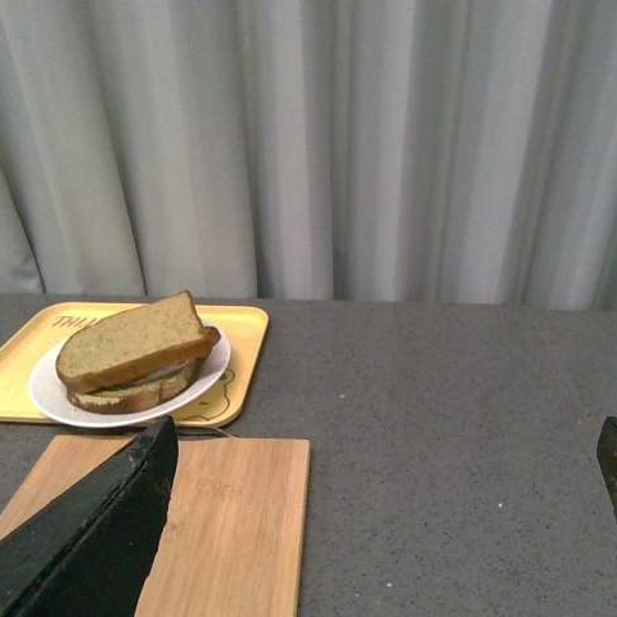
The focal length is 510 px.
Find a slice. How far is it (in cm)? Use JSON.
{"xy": [138, 341], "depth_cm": 50.5}
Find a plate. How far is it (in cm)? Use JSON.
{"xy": [46, 391], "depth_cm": 51.5}
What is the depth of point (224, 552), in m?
0.37
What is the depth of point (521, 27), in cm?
55.2
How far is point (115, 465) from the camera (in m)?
0.08
